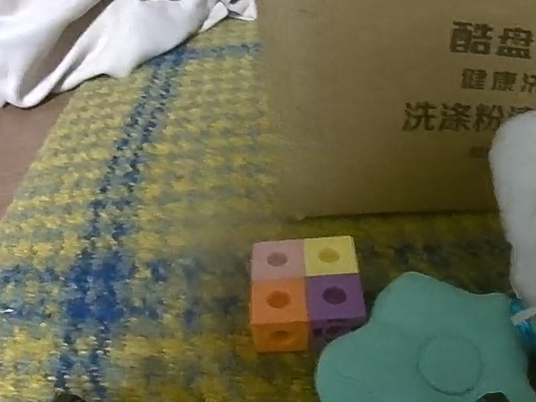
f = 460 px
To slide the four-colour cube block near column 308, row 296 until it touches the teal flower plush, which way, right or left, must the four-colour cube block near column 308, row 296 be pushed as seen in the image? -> right
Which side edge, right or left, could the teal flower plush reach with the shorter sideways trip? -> right
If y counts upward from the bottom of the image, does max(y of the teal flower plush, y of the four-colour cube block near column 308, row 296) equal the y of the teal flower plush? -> no
